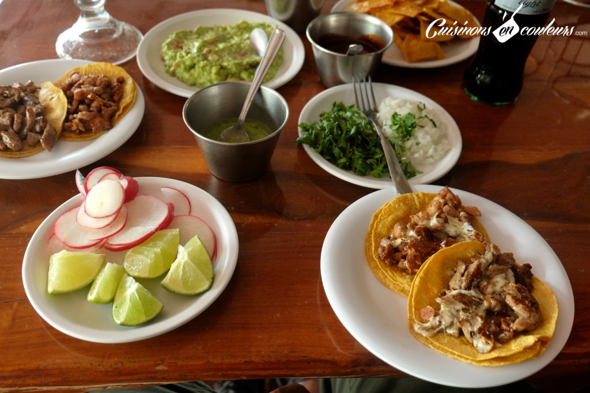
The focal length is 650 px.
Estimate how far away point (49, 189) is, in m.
0.56
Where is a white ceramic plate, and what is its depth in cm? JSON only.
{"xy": [390, 308], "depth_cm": 47.1}
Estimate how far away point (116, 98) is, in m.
0.61
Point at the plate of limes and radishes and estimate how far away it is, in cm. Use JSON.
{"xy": [128, 256], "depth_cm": 47.5}
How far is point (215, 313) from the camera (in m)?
0.47
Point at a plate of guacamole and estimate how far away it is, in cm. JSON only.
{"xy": [214, 50], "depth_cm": 68.3}
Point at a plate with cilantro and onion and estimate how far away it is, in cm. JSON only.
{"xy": [363, 143], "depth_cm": 58.6}
